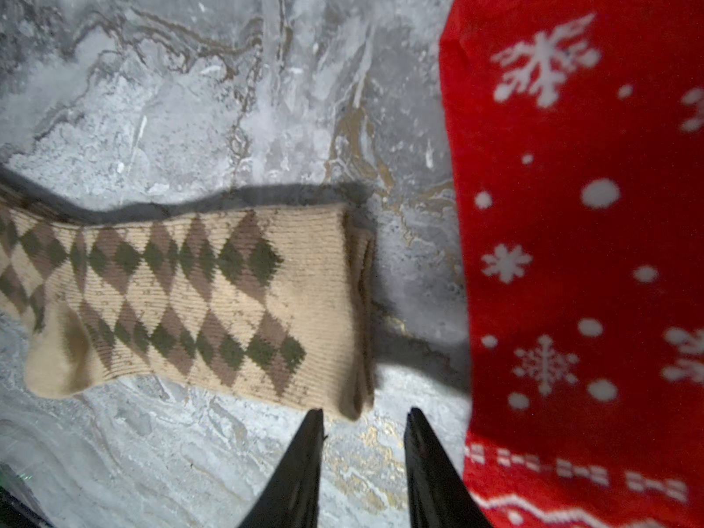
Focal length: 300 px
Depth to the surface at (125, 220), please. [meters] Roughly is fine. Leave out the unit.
0.15

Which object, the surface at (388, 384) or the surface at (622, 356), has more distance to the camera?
surface at (388, 384)

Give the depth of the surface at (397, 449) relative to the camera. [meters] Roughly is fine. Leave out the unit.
0.12

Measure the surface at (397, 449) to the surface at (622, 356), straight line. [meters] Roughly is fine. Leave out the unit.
0.08

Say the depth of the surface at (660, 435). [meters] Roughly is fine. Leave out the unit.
0.08

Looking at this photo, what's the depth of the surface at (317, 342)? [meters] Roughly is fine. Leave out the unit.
0.12

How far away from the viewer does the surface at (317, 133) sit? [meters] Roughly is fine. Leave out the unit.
0.11

